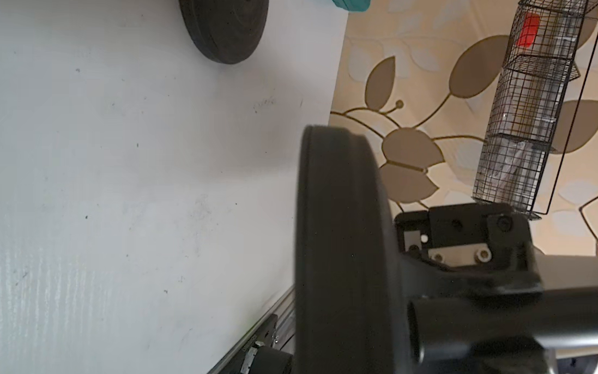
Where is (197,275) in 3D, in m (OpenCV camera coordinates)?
(-0.094, 0.081, 0.378)

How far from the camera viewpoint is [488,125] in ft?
2.04

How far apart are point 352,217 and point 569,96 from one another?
2.552ft

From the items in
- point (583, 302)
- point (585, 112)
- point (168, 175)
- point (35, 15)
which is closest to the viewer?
point (583, 302)

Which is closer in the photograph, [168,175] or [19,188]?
[19,188]

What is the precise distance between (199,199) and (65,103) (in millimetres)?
149

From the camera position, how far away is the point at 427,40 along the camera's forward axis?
716 mm

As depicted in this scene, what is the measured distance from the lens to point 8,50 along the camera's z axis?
0.19 m

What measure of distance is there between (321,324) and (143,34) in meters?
0.24

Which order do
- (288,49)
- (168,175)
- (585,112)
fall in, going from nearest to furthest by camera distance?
(168,175) → (288,49) → (585,112)

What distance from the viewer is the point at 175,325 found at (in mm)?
361

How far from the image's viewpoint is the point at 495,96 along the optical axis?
2.021 ft

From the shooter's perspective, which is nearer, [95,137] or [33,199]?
[33,199]

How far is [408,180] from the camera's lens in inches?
29.74

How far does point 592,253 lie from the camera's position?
63.9 cm

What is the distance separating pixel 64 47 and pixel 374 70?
63.6 cm

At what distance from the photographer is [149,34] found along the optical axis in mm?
258

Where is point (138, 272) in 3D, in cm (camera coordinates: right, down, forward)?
(-11.5, 6.1, 29.8)

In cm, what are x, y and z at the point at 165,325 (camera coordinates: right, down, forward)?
(-11.3, 11.5, 34.7)

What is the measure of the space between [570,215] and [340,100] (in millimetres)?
522

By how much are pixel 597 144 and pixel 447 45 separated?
0.35 meters

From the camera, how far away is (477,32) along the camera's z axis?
683mm

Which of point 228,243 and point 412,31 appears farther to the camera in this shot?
point 412,31
